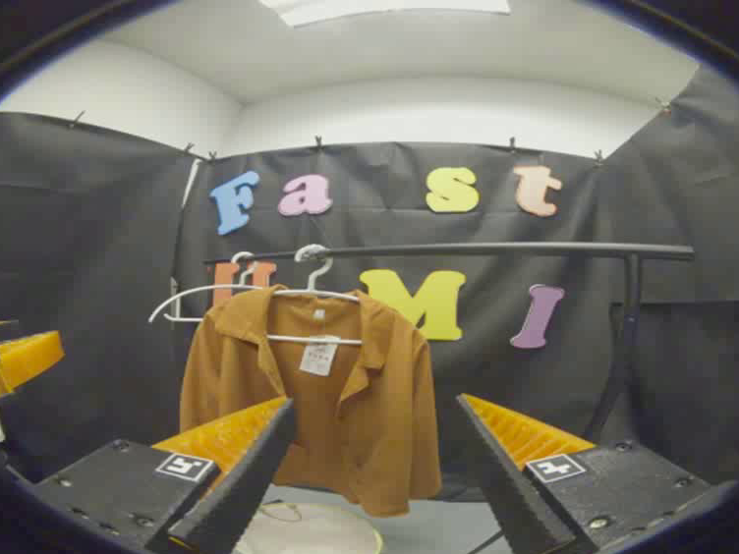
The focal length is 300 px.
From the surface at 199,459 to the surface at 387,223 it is 97.8 cm.
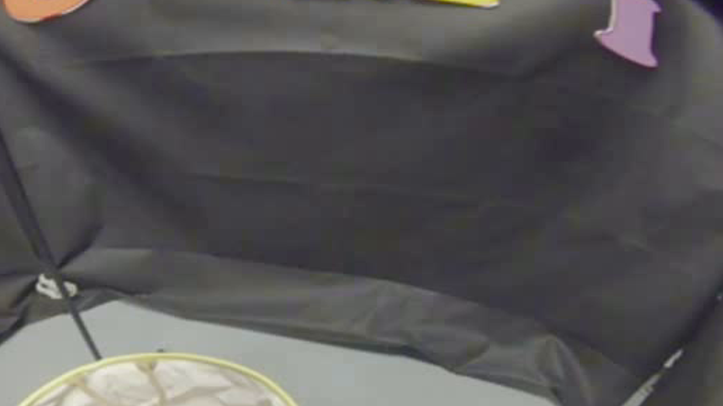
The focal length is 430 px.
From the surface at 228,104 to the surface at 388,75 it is 29.1 cm.
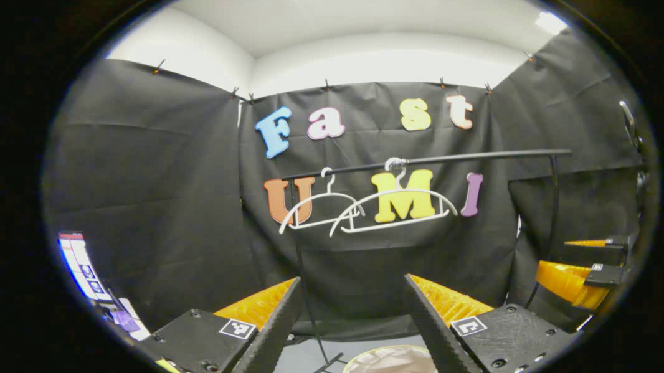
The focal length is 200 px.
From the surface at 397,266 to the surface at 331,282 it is 37.6 cm.
